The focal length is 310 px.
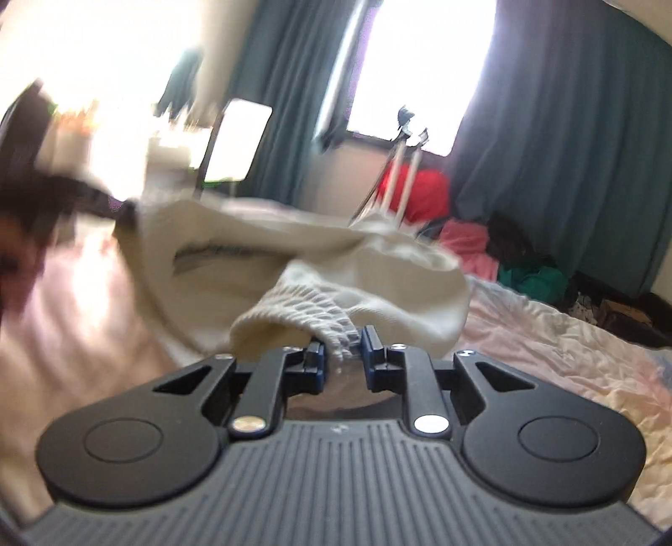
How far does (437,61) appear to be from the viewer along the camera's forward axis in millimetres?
1563

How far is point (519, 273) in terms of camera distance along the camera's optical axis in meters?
1.224

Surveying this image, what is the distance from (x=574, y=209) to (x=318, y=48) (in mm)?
1806

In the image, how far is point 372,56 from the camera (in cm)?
170.3

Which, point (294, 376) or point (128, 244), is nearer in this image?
point (294, 376)

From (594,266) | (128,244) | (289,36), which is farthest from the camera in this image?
(289,36)

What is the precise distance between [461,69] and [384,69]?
49.1 centimetres

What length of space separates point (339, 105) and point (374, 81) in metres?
0.276

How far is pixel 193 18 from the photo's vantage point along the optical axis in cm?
128.8

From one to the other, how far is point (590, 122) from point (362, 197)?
1.506 metres

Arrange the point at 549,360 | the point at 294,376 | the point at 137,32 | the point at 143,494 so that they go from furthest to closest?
the point at 137,32, the point at 549,360, the point at 294,376, the point at 143,494

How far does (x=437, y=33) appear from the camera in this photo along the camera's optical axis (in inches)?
59.30

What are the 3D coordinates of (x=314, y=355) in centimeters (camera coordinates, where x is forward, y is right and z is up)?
(9.8, -0.9, -3.1)

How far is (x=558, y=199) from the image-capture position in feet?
4.702

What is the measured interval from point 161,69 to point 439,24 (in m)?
1.684

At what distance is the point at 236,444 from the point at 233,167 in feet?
5.016

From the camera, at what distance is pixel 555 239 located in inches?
58.32

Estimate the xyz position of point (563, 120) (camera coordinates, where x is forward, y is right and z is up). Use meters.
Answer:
(1.301, 1.249, 0.796)

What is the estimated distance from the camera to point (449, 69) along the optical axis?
1549 millimetres

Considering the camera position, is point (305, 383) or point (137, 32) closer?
point (305, 383)

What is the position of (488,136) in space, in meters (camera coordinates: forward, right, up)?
(1.478, 0.798, 0.680)

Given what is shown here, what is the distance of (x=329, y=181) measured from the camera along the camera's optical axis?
74.78 inches

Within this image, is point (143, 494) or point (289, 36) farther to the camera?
point (289, 36)
